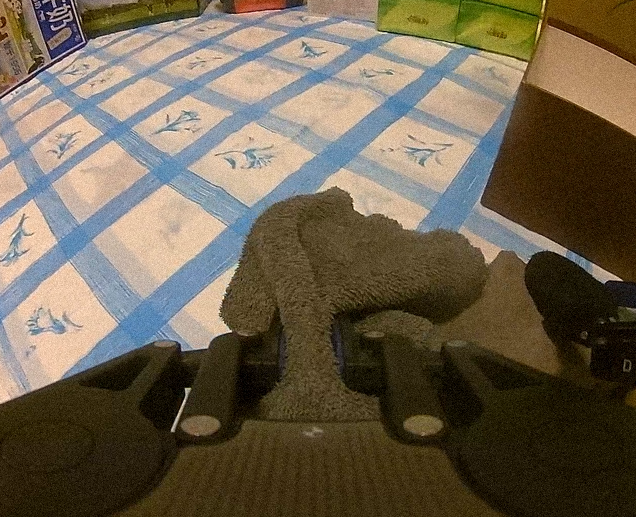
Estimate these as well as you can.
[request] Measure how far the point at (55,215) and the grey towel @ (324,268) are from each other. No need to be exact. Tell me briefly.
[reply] About 29 centimetres, straight-line.
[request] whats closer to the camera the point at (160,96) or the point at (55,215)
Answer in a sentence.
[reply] The point at (55,215) is closer.
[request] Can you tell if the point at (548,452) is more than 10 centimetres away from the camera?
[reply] No.
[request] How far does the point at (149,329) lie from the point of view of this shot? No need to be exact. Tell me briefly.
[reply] About 24 centimetres from the camera.
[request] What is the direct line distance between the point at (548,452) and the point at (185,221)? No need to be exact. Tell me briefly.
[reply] About 29 centimetres apart.
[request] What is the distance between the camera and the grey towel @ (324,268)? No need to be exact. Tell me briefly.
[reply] Roughly 16 centimetres.
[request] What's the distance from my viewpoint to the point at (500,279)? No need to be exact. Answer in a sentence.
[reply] The camera is 24 centimetres from the point at (500,279).
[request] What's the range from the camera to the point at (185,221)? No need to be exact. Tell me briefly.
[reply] Somewhere near 29 centimetres.
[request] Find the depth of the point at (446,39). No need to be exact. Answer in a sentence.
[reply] I'd say 51 centimetres.
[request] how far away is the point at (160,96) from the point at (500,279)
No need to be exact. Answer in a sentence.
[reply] That's roughly 43 centimetres.
